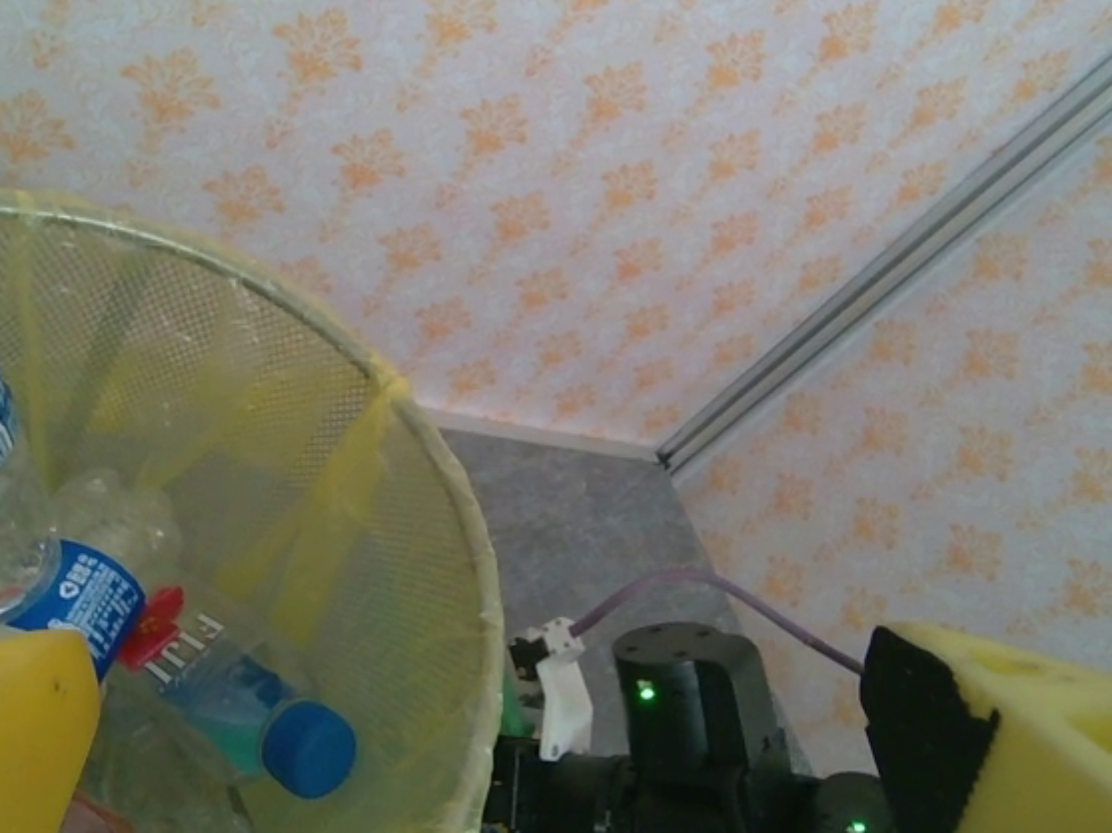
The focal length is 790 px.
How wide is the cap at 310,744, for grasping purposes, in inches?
I'd say 1.4 inches.
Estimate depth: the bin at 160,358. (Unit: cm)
33.5 centimetres, roughly.
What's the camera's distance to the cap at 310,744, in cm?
The depth is 28.5 centimetres.
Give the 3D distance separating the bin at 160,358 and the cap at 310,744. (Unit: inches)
Roughly 6.6 inches.
